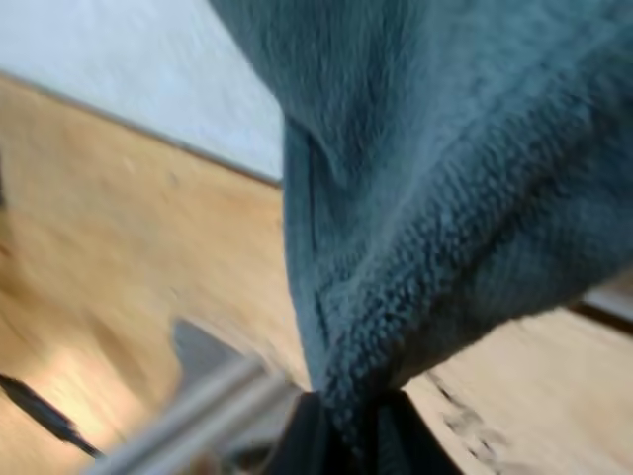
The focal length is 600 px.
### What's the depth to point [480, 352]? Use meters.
0.233 meters

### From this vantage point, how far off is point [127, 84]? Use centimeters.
29.5 centimeters

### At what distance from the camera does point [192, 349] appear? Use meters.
0.360 meters

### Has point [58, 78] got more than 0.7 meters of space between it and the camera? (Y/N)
N

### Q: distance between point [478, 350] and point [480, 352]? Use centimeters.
0.1 centimeters

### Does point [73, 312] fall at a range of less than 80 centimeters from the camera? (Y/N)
Y

